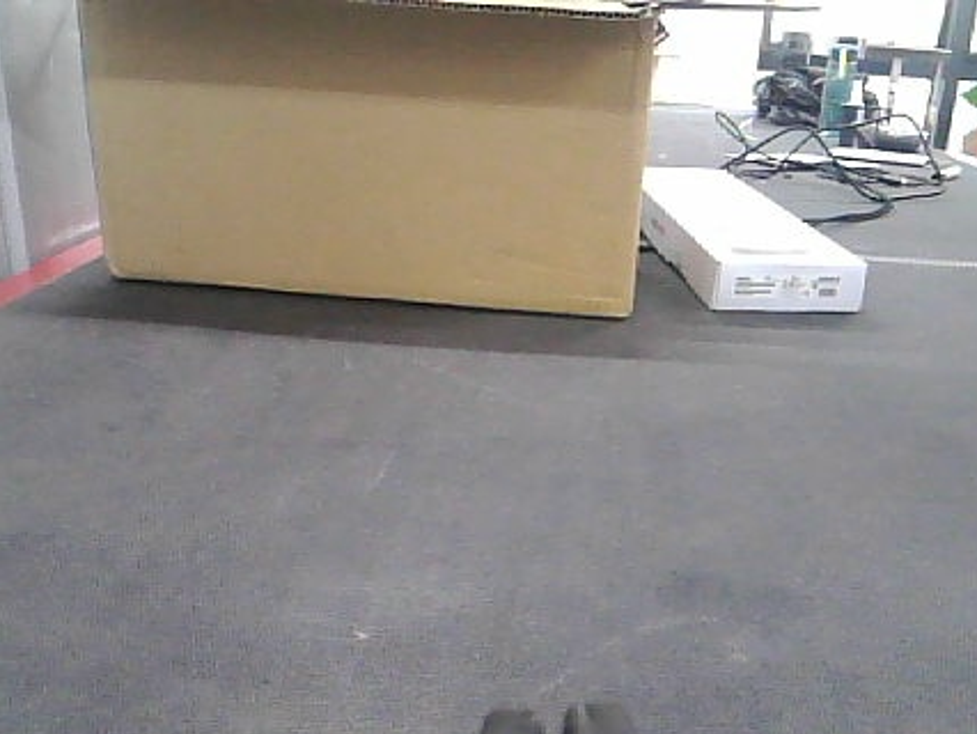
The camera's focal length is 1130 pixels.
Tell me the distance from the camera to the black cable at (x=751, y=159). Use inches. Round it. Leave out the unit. 78
